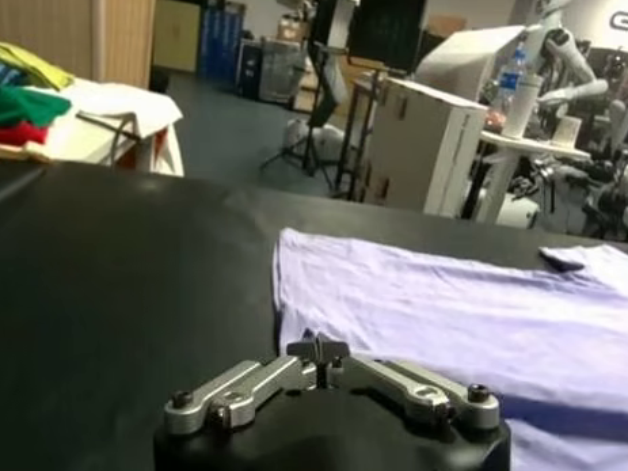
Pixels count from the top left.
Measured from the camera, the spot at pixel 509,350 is 35 cm away.
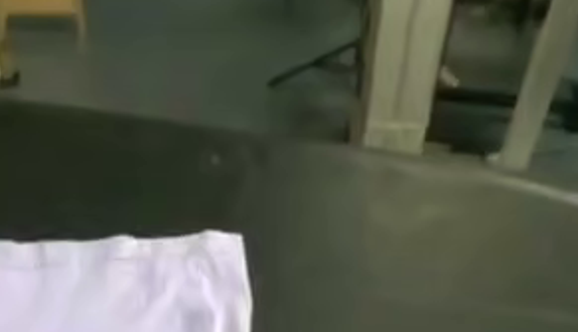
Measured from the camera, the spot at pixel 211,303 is 35 cm away.
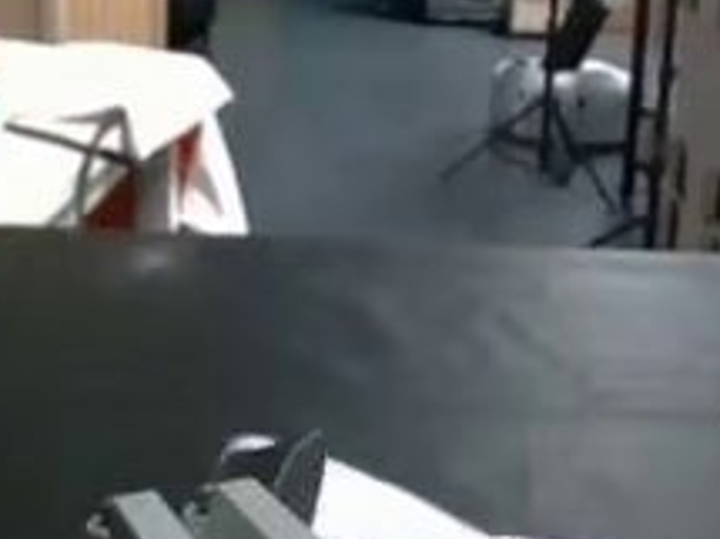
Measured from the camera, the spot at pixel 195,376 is 52 cm away.
